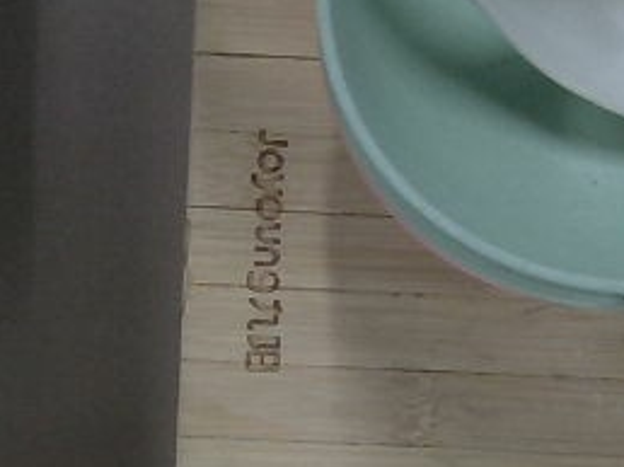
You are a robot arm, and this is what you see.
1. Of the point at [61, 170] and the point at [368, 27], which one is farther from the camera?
the point at [61, 170]
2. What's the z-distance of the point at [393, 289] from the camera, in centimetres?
33.0 centimetres
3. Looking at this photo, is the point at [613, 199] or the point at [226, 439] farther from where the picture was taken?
the point at [226, 439]
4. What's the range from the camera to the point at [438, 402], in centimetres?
33.0 centimetres
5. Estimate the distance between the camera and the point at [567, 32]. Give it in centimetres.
26.0 centimetres
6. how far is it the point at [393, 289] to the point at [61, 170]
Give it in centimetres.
10.6 centimetres
